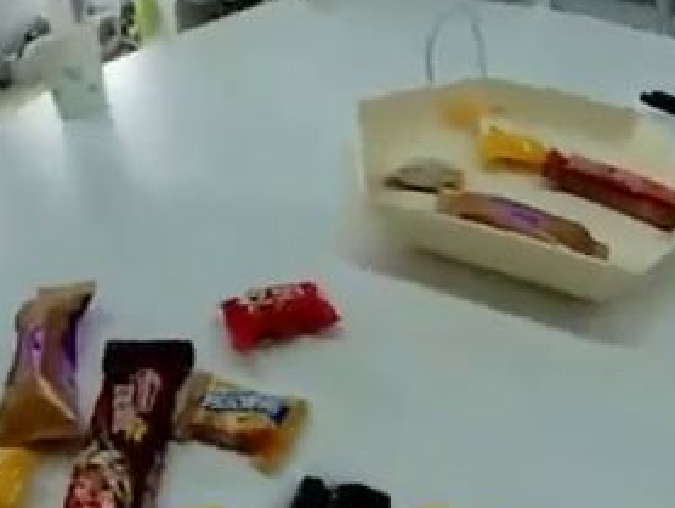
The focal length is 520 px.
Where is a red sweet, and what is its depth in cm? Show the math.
Location: (290, 309)
Endpoints: (226, 327), (327, 301)
Size in the image = √((327 - 226)² + (327 - 301)²) = 104 px
Real size ≈ 4.0 cm
Distance = focal length · real size / size in the image = 520 · 4.0 / 104 = 20.0 cm
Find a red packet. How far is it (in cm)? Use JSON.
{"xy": [115, 472], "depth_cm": 13.9}
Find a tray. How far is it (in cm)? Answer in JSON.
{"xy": [401, 122], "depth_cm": 30.8}
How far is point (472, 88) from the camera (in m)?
0.32
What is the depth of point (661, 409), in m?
0.15
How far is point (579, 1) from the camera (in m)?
1.38
